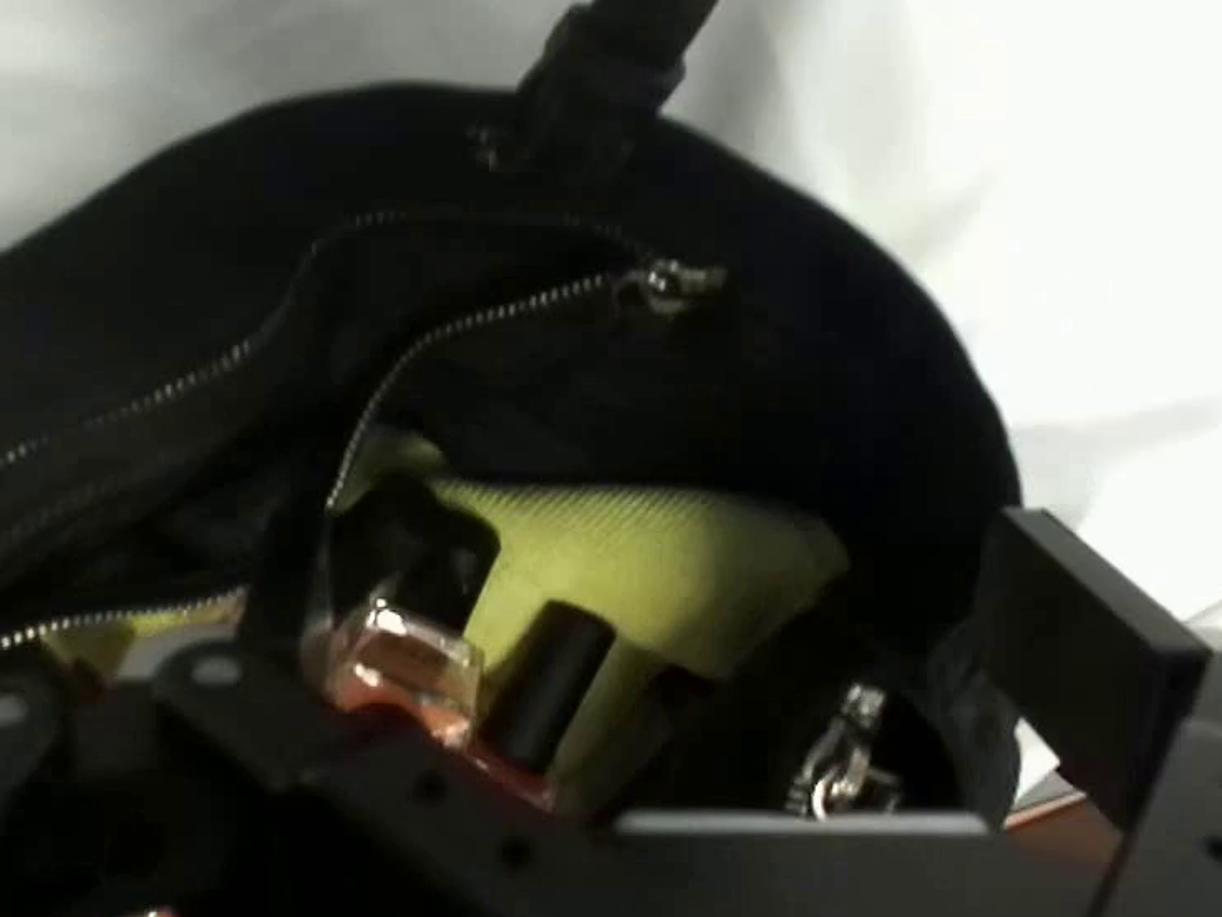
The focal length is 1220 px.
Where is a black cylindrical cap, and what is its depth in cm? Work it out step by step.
Pixel: (566, 639)
Opposite edges: (507, 759), (584, 611)
Size in the image = √((584 − 507)² + (759 − 611)²) = 167 px
Actual size ≈ 3.9 cm
Distance = focal length × actual size ÷ size in the image = 1220 × 3.9 ÷ 167 = 28.5 cm
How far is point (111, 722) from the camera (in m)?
0.114
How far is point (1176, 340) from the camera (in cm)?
30.9
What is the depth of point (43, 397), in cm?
19.7
